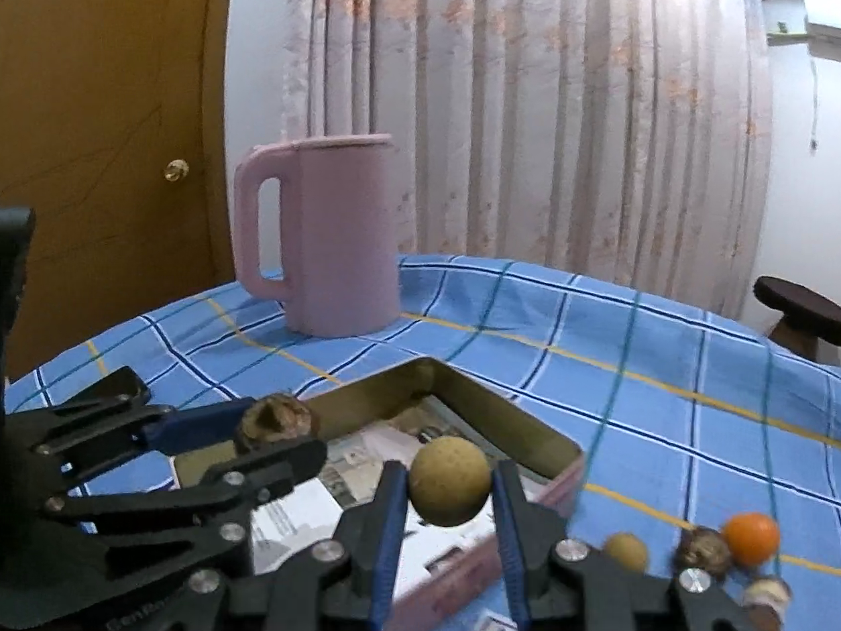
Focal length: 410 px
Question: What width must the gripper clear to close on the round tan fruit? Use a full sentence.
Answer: The round tan fruit is approximately 23 mm in width.

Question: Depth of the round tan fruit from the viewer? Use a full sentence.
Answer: The picture puts the round tan fruit at a depth of 110 mm.

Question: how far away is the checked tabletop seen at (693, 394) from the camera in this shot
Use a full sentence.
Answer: The checked tabletop is at a depth of 332 mm.

